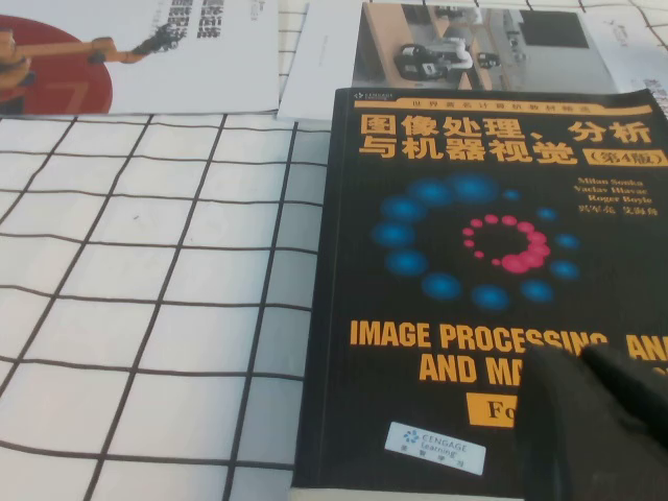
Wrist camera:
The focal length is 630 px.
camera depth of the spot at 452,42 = 0.482 metres.
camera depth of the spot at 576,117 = 0.344 metres.
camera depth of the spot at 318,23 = 0.507 metres.
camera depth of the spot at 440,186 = 0.298 metres.
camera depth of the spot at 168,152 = 0.371 metres.
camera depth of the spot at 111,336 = 0.270 metres.
